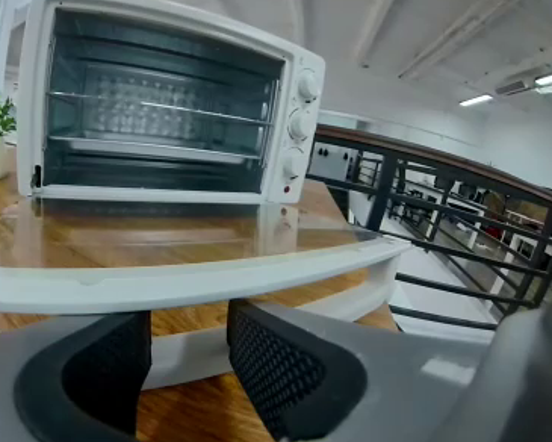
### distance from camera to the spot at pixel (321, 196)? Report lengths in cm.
67.7 cm

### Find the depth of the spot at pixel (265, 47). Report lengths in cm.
26.6 cm

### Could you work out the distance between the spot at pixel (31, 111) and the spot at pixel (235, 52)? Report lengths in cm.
27.4 cm

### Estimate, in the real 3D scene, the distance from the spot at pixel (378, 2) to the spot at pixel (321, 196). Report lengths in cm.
418.8 cm

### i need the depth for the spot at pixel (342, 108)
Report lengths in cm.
543.0 cm

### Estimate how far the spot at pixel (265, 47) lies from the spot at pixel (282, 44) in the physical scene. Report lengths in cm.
2.8 cm

